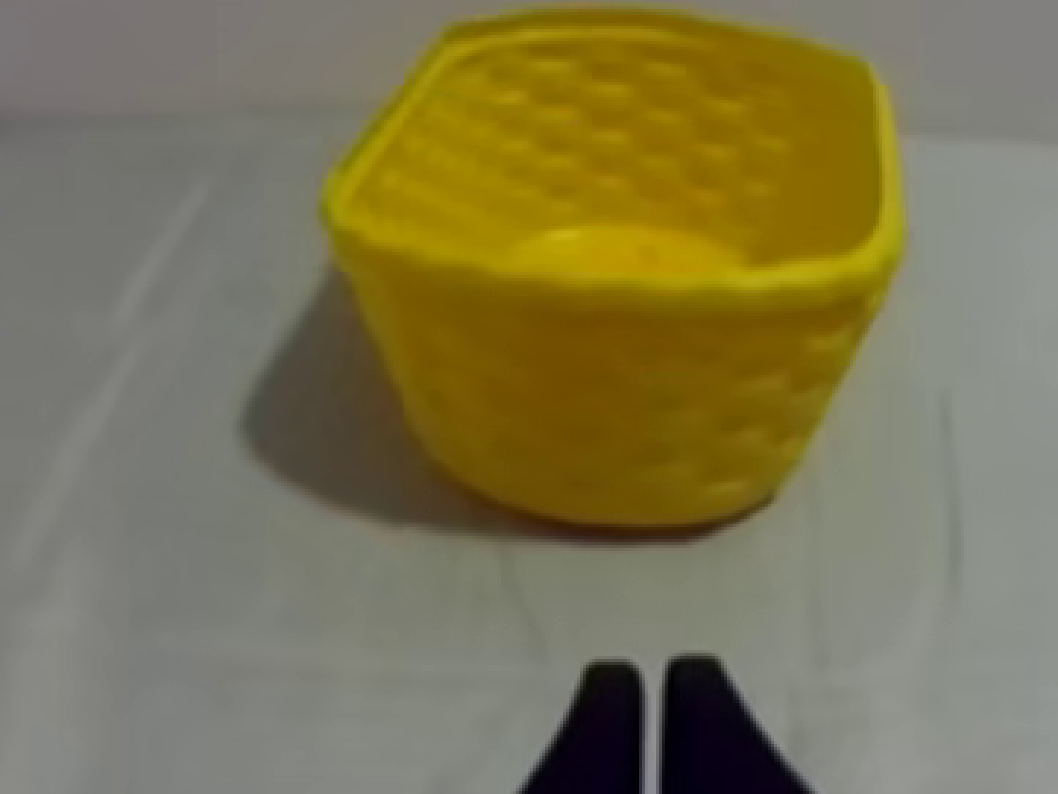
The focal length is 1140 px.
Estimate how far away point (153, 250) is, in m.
0.542
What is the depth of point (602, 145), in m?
0.528
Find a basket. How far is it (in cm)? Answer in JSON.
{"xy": [622, 397], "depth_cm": 34.8}
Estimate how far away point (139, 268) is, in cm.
52.9
